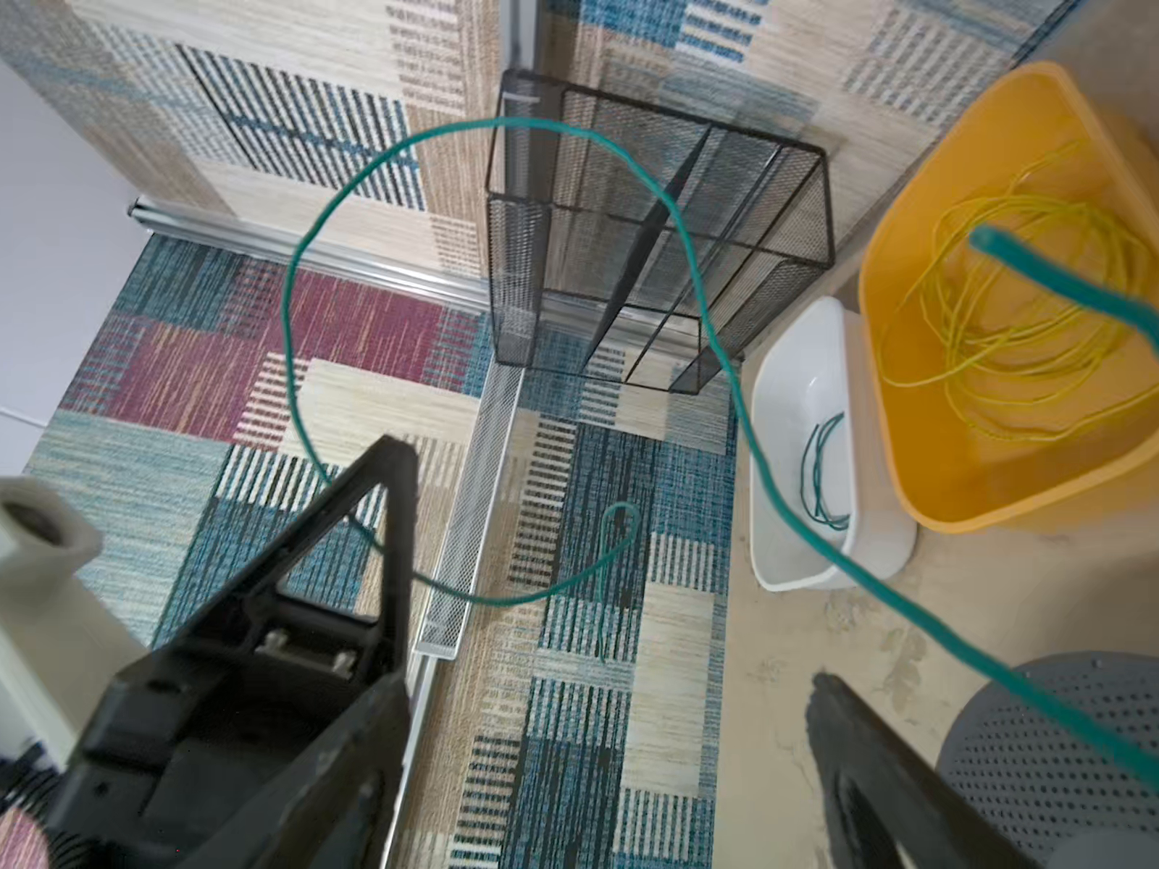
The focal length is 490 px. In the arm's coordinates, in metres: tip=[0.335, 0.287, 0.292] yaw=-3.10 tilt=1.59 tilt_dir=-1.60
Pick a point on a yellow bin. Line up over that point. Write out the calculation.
Yellow bin: pixel (971, 481)
Spot straight below the gripper: right of the picture
Error right in the picture ≈ -0.006 m
Error up in the picture ≈ 0.212 m
Picture right, in the arm's axes = (cos(yaw), sin(yaw)) = (cos(-3.10), sin(-3.10)) = (-0.999, -0.042)
Picture up, in the arm's axes = (-sin(yaw), cos(yaw)) = (0.042, -0.999)
Move = error right * picture right + error up * picture up = -0.006 * (-0.999, -0.042) + 0.212 * (0.042, -0.999) = (0.015, -0.212) m
Goal = tip + move = (0.335, 0.287) + (0.015, -0.212) = (0.350, 0.075) m
Distance to move = sqrt(0.015^2 + (-0.212)^2) = 0.213 m
Lined up before the move (within 0.02 m)? 0.213 >= 0.02, so no
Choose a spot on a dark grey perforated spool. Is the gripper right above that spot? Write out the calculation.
Dark grey perforated spool: pixel (989, 752)
Spot straight below the gripper: right of the picture
Error right in the picture ≈ -0.083 m
Error up in the picture ≈ 0.084 m
Picture right, in the arm's axes = (cos(yaw), sin(yaw)) = (cos(-3.10), sin(-3.10)) = (-0.999, -0.042)
Picture up, in the arm's axes = (-sin(yaw), cos(yaw)) = (0.042, -0.999)
Move = error right * picture right + error up * picture up = -0.083 * (-0.999, -0.042) + 0.084 * (0.042, -0.999) = (0.086, -0.080) m
Goal = tip + move = (0.335, 0.287) + (0.086, -0.080) = (0.421, 0.207) m
Distance to move = sqrt(0.086^2 + (-0.080)^2) = 0.117 m
Lined up (within 0.02 m)? 0.117 >= 0.02, so no
